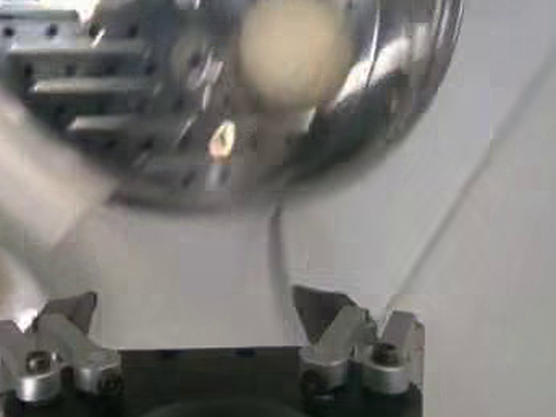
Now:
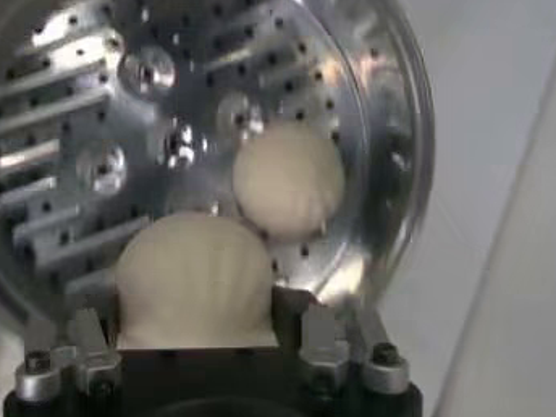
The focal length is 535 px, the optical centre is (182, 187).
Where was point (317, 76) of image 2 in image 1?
out of view
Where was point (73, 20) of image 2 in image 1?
out of view
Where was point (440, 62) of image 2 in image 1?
hidden
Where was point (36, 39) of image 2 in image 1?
out of view
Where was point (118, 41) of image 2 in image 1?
out of view
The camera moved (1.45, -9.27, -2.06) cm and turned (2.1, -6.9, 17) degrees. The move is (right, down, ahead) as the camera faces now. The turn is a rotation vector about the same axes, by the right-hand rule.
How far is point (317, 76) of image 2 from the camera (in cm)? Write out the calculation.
Match in image 1: out of view, so can't triangulate
Depth ≈ 37.7 cm
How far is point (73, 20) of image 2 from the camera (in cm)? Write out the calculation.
Match in image 1: out of view, so can't triangulate
Depth ≈ 37.1 cm
